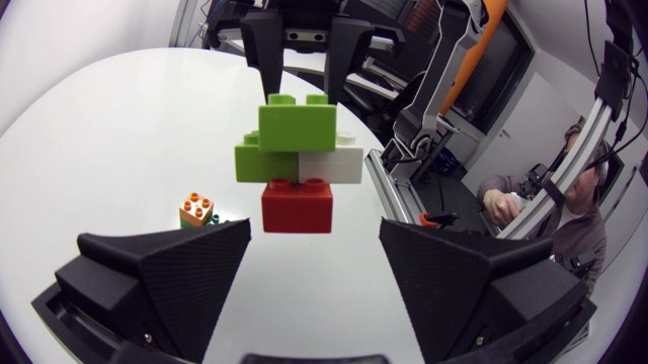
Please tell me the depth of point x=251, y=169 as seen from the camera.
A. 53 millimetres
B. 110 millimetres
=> B
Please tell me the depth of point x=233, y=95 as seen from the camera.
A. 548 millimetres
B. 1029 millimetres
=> A
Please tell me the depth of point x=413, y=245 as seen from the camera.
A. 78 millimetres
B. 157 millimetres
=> A
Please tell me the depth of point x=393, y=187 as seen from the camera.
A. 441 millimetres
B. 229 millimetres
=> A
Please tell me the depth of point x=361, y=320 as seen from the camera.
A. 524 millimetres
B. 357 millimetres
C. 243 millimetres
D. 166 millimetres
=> C
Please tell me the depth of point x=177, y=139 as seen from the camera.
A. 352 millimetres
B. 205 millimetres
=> A
